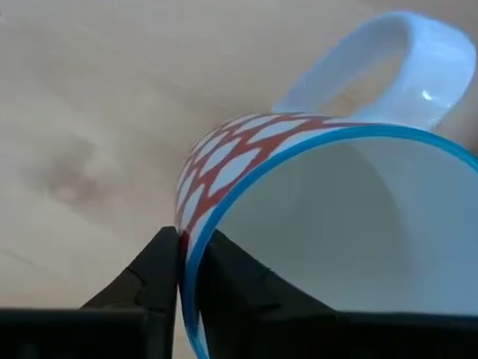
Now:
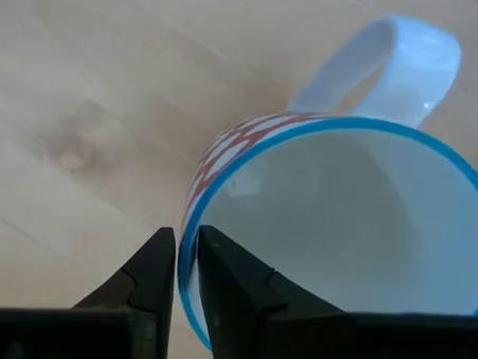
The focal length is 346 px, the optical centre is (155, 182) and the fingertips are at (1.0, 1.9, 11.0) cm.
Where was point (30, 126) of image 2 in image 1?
[29, 165]
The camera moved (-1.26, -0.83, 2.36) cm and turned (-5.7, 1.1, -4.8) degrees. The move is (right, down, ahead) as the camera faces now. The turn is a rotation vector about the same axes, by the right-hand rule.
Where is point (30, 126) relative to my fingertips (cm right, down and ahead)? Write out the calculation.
Match in image 1: (29, 165)
Lens distortion: small
With the camera's turn undone = (29, 165) rotated by (5.7, -1.1, 4.8) degrees = (23, 119)
Shift in x = 23 − 30 = -7 px, too small to triangulate
Depth ≈ 21.0 cm
Right of the camera = (x − centre x) × depth / focal length = (30 − 155) × 21.0 / 346 = -7.6 cm
Down from the camera = (y − centre y) × depth / focal length = (126 − 182) × 21.0 / 346 = -3.4 cm
From the fingertips = (right, down, depth) − fingertips = (-7.6, -3.4, 21.0) − (1.0, 1.9, 11.0) = (-8.6, -5.3, 10.0) cm
Between the fingers? no
